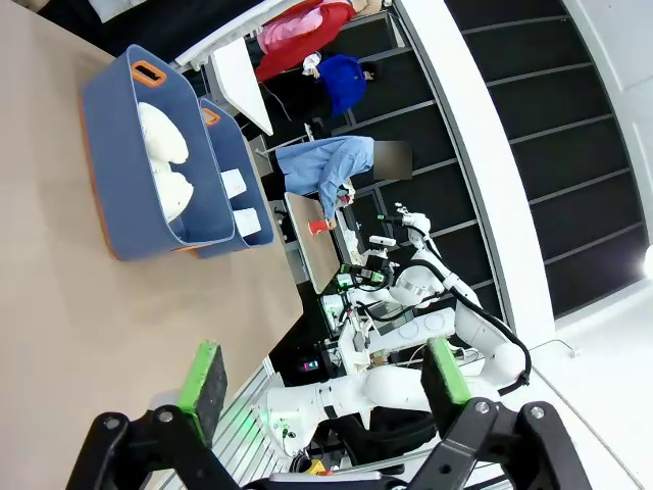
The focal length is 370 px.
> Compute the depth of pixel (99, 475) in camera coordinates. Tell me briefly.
Seen from the camera, pixel (99, 475) lies at a depth of 6.8 cm.
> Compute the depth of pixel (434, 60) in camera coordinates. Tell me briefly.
Seen from the camera, pixel (434, 60) lies at a depth of 424.9 cm.
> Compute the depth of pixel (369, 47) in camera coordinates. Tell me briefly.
Seen from the camera, pixel (369, 47) lies at a depth of 477.1 cm.
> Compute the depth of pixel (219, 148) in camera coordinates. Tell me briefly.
Seen from the camera, pixel (219, 148) lies at a depth of 75.8 cm.
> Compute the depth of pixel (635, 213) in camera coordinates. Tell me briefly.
Seen from the camera, pixel (635, 213) lies at a depth of 371.3 cm.
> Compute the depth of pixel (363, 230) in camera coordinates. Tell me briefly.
Seen from the camera, pixel (363, 230) lies at a depth of 522.7 cm.
